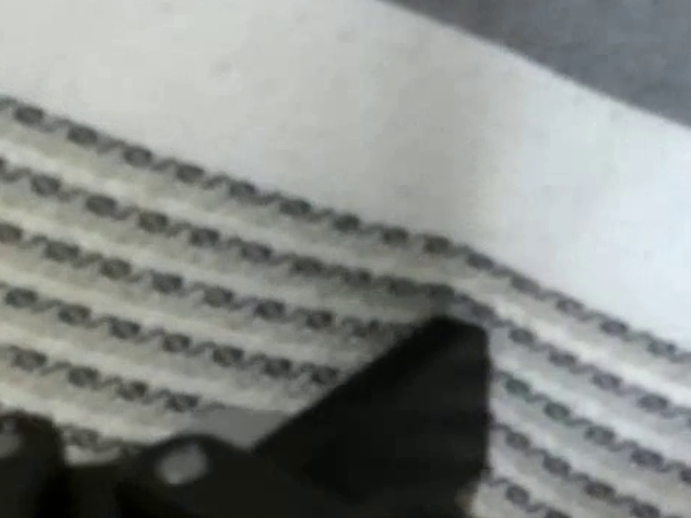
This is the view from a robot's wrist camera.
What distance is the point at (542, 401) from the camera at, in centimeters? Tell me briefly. It's roughly 11.6 cm from the lens.
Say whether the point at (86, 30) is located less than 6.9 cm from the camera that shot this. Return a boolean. false
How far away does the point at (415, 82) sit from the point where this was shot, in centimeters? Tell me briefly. It's about 11.8 cm away.
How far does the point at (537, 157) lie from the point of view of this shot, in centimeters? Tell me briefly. Close to 12.0 cm.
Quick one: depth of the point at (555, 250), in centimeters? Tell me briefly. It's 12.3 cm away.
